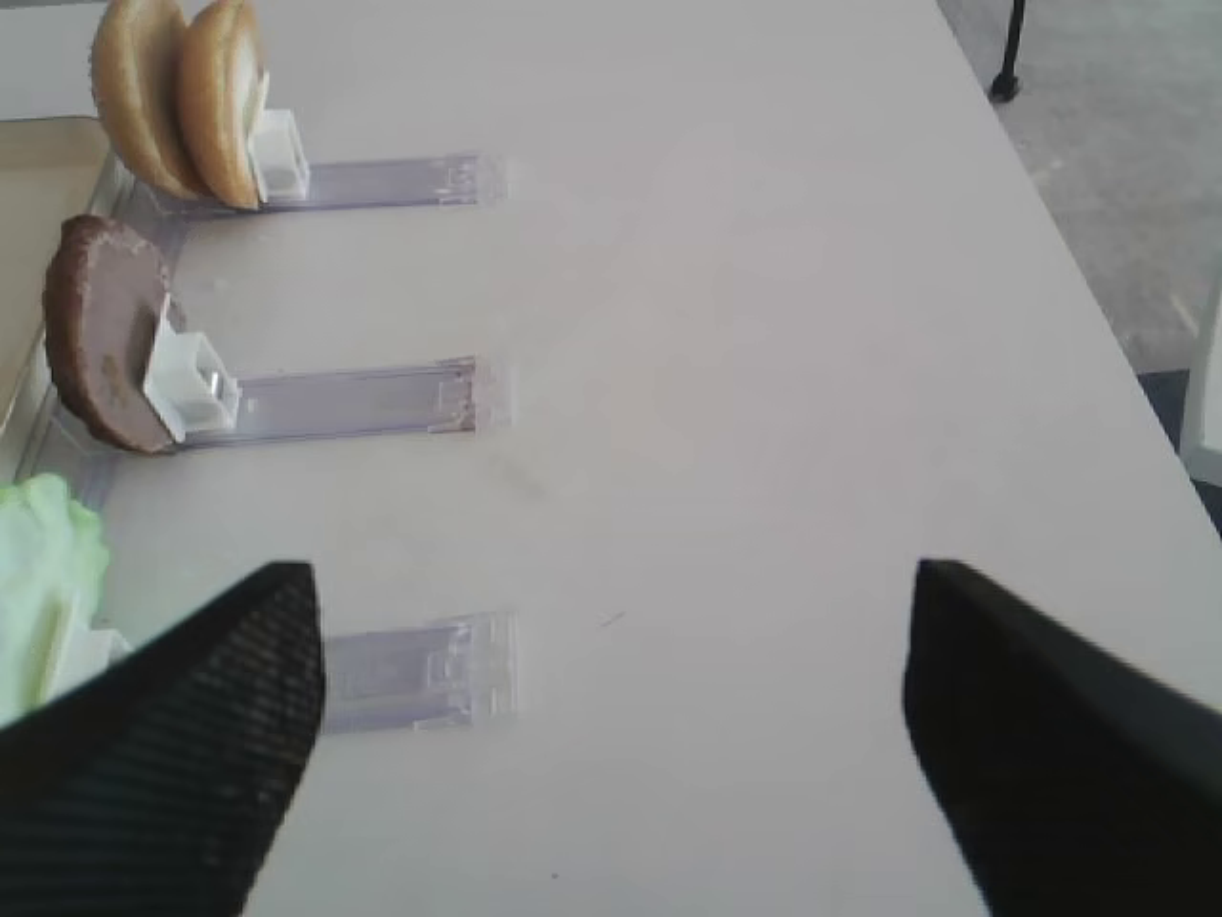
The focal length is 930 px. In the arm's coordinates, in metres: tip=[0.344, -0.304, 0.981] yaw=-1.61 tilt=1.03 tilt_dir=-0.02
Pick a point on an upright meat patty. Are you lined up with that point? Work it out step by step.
Upright meat patty: pixel (105, 329)
Spot straight below the gripper: (633, 904)
Offset right in the picture ≈ -0.170 m
Offset up in the picture ≈ 0.159 m
Picture right, in the arm's axes = (cos(yaw), sin(yaw)) = (cos(-1.61), sin(-1.61)) = (-0.039, -0.999)
Picture up, in the arm's axes = (-sin(yaw), cos(yaw)) = (0.999, -0.039)
Move = offset right · picture right + offset up · picture up = -0.170 · (-0.039, -0.999) + 0.159 · (0.999, -0.039) = (0.165, 0.164) m
Goal = tip + move = (0.344, -0.304) + (0.165, 0.164) = (0.509, -0.140) m
Length of the move = √(0.165² + 0.164²) = 0.233 m
Lined up (within 0.02 m)? 0.233 ≥ 0.02, so no
